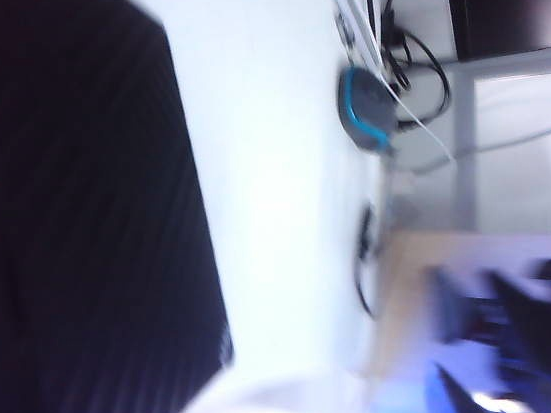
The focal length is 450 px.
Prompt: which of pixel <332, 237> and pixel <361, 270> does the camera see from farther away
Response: pixel <361, 270>

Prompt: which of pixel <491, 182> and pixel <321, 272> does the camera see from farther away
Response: pixel <491, 182>

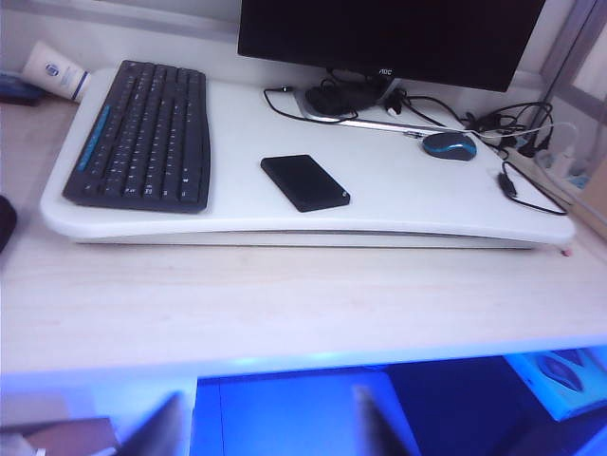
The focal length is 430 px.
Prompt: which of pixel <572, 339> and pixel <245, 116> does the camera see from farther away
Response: pixel <245, 116>

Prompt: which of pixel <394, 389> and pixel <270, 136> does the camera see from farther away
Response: pixel <394, 389>

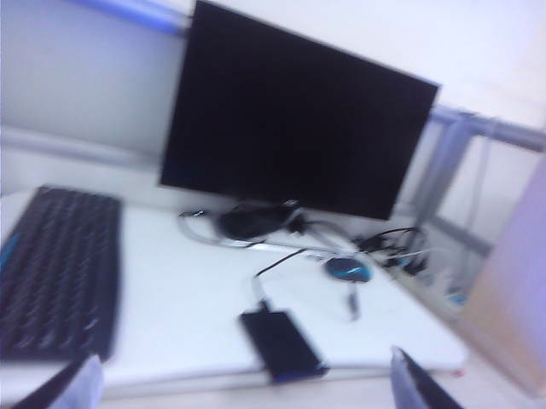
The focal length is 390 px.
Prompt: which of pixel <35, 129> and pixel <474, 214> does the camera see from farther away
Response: pixel <474, 214>

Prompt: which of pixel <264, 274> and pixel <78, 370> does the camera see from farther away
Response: pixel <264, 274>

